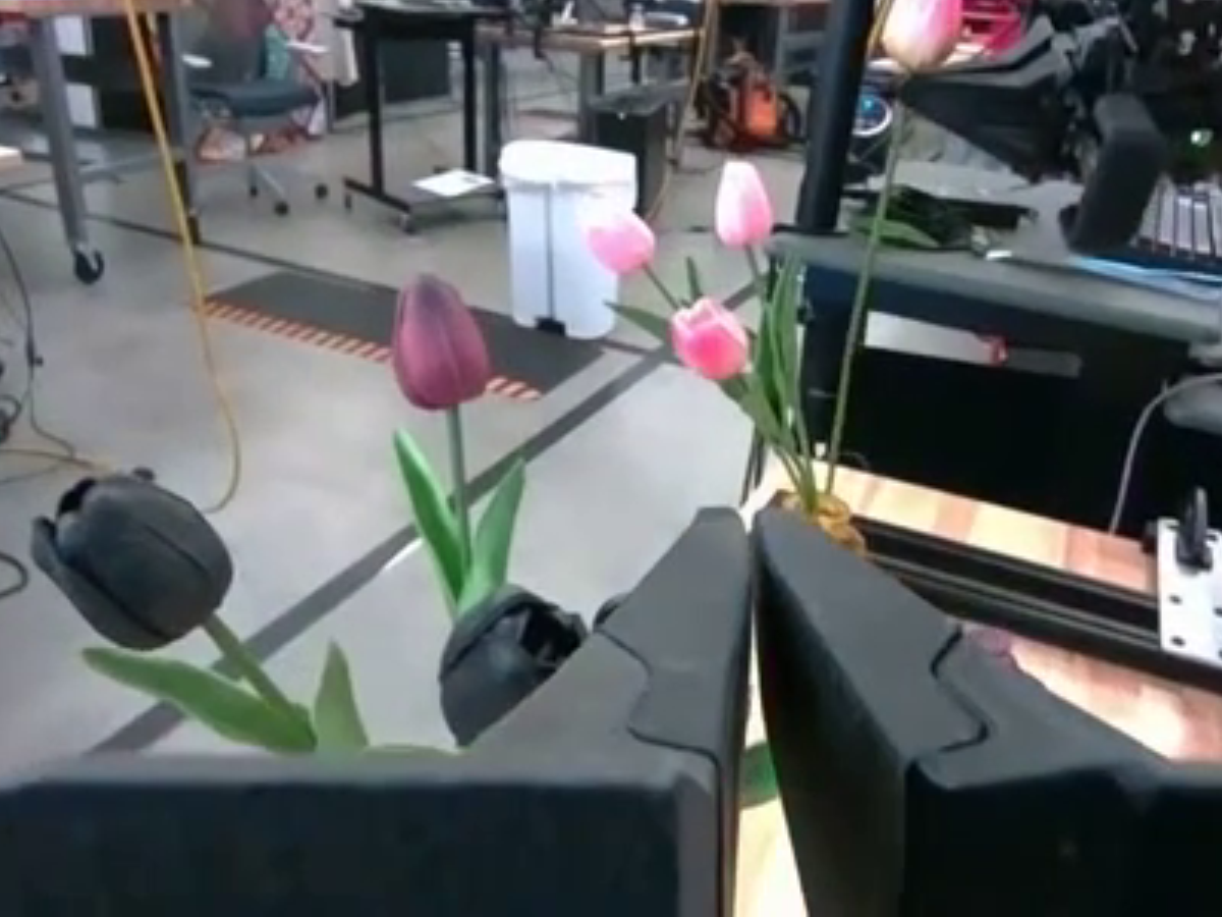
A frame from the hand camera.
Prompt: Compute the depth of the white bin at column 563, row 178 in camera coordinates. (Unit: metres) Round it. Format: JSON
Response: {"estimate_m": 3.25}

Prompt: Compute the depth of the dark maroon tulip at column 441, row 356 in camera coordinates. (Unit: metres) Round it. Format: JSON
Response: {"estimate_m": 0.34}

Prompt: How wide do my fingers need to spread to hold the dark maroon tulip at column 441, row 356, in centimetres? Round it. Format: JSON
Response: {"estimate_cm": 3}

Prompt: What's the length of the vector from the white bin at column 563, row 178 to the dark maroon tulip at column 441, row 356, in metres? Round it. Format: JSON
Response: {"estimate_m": 2.99}

